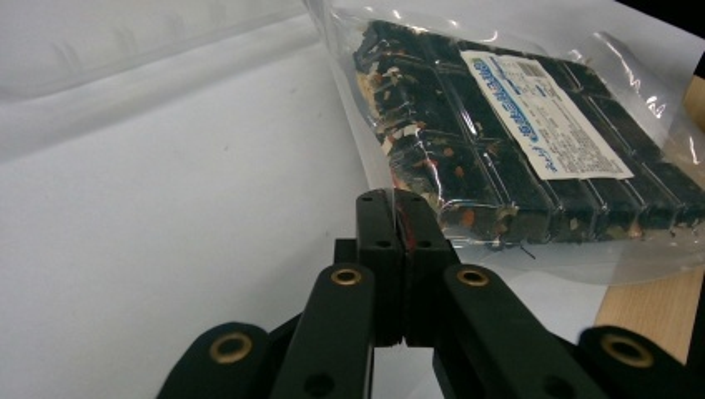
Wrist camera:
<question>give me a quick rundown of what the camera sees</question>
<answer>A black gripper with brass-coloured rings at its joints reaches in from the bottom of the frame. In front of it, a clear plastic package holds a dark, segmented slab with colourful bits in it and a label on top. The surface is mostly white, with some light wood showing on the right.</answer>
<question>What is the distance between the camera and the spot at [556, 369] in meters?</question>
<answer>0.049 m</answer>
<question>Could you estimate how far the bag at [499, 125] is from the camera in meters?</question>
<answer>0.171 m</answer>
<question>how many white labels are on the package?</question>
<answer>There is one white label on it.</answer>
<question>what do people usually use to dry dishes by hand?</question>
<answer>A tea towel</answer>
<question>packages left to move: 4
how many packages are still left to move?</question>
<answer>There are 4 packages left to move.</answer>
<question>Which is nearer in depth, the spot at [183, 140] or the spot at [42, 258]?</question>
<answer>the spot at [42, 258]</answer>
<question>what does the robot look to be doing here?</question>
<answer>It looks to be picking up or handling the clear plastic package by its edge.</answer>
